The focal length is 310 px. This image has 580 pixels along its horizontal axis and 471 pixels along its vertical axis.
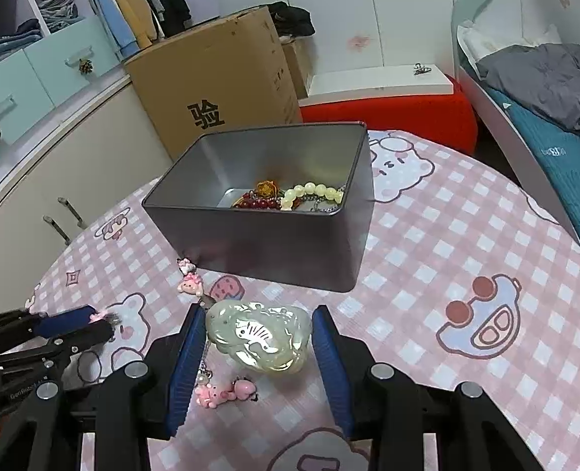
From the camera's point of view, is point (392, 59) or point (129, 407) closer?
point (129, 407)

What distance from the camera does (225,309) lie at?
123 mm

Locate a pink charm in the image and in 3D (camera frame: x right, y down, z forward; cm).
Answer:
[226,393], at (-3.4, 9.0, 15.6)

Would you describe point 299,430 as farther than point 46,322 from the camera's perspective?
No

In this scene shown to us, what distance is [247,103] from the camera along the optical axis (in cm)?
87.3

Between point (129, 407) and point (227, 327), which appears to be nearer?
point (129, 407)

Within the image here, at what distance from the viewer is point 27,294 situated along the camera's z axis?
53.0 cm

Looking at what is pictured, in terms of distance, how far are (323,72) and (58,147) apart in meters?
1.249

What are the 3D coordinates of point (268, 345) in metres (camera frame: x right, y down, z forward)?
(-0.008, 0.044, 0.117)

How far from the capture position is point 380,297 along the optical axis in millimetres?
184

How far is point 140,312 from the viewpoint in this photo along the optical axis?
0.220 metres

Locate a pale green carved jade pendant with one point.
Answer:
(258, 335)

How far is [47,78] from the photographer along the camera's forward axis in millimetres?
617

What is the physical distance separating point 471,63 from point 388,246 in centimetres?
128.8

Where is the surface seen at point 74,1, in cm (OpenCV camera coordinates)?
(-75.9, -88.0, 67.5)

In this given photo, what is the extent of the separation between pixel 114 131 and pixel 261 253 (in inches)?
34.68

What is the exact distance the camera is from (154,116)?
0.933 metres

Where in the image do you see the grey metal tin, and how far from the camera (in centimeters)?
[273, 235], 17.2 centimeters

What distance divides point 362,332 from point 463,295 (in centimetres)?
6.8

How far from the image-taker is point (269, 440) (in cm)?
13.8
